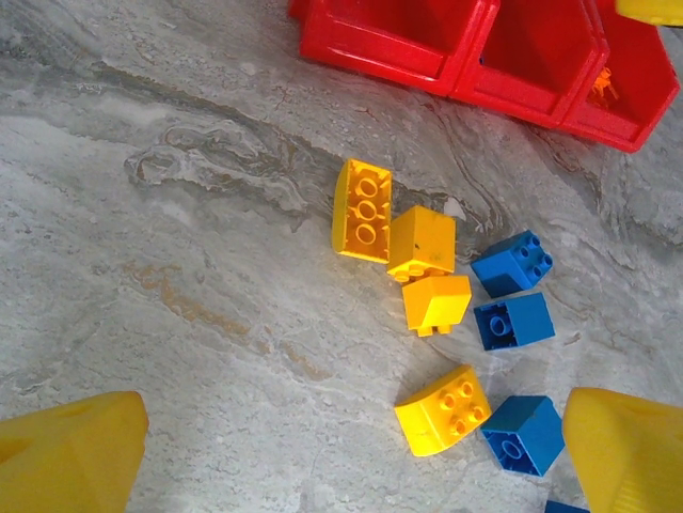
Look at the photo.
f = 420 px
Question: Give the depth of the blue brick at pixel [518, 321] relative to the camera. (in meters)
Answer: 0.28 m

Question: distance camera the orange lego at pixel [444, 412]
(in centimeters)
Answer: 25 cm

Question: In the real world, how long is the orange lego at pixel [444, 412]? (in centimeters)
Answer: 6 cm

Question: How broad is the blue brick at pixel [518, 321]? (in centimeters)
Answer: 3 cm

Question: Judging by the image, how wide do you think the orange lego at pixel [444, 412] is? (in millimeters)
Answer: 35 mm

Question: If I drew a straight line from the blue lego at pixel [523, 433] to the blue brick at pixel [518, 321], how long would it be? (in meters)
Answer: 0.07 m

